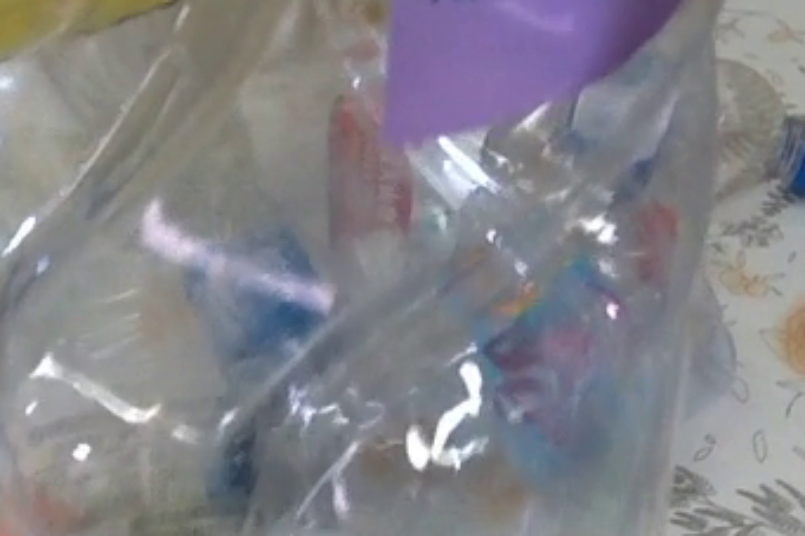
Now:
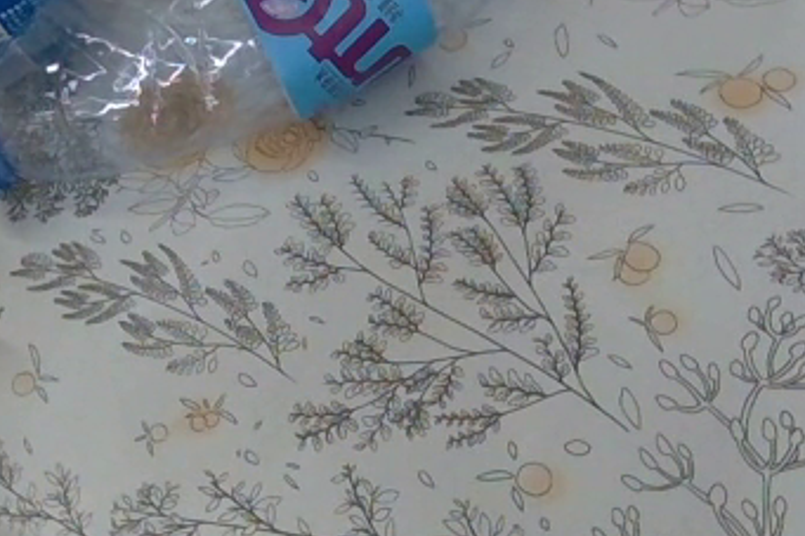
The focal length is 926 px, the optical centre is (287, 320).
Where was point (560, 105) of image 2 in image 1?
[757, 507]
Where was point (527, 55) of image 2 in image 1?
[727, 454]
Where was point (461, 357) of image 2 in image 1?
out of view
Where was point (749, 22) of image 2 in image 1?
out of view
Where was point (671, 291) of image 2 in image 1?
out of view
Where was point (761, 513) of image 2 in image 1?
out of view
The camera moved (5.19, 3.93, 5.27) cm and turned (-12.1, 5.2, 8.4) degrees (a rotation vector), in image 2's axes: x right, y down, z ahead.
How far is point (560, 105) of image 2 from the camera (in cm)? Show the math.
Same point in image 1: (757, 507)
Lens distortion: small
Without the rotation = (757, 507) rotated by (12.1, -5.2, -8.4) degrees = (658, 245)
Parallax in y = 245 - 105 = 140 px
Pixels from centre = 245 - 320 = -75 px
Depth = (focal length * move down - pixels from centre * move ahead) / parallax = (926 * 3.93 - (-75) * 5.27) / 140 = (3639.18 - (-395.25)) / 140 = 4034.43 / 140 = 28.8 cm
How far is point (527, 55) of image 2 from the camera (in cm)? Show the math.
Same point in image 1: (727, 454)
Lens distortion: small
Without the rotation = (727, 454) rotated by (12.1, -5.2, -8.4) degrees = (628, 200)
Parallax in y = 200 - 55 = 145 px
Pixels from centre = 200 - 320 = -120 px
Depth = (focal length * move down - pixels from centre * move ahead) / parallax = (926 * 3.93 - (-120) * 5.27) / 145 = (3639.18 - (-632.4)) / 145 = 4271.58 / 145 = 29.5 cm
